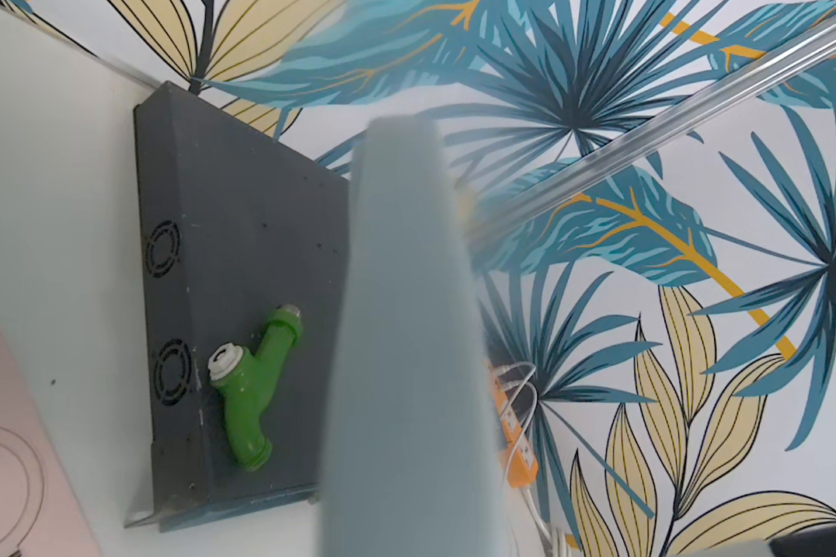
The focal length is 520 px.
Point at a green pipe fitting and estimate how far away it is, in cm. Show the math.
Position in the image: (242, 374)
Edge pixels: (208, 371), (275, 388)
Size in the image = sqrt((275 - 208)^2 + (388 - 371)^2) = 69 px
Physical size: about 4.1 cm
Depth = focal length * physical size / size in the image = 520 * 4.1 / 69 = 30.9 cm
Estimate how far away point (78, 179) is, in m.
0.348
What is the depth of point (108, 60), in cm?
43.6
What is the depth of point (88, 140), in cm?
36.9
